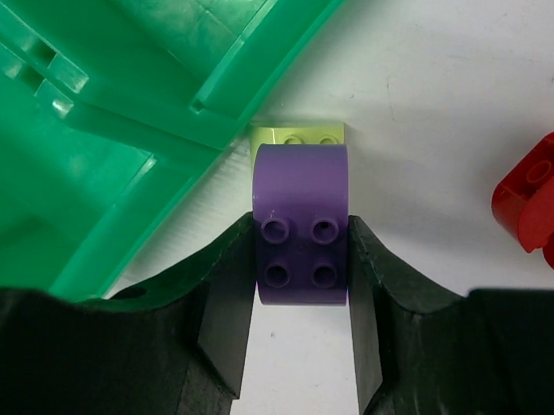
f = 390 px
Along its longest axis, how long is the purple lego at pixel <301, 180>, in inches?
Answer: 2.2 in end to end.
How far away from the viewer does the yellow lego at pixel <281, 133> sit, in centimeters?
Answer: That's 19.7 cm.
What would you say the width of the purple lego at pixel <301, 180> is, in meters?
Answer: Around 0.031 m across.
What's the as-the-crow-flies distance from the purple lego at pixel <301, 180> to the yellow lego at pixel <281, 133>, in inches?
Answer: About 2.7 in.
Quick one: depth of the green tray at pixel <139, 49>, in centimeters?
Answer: Depth: 16.7 cm.
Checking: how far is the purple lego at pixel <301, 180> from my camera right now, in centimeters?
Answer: That's 13.4 cm.
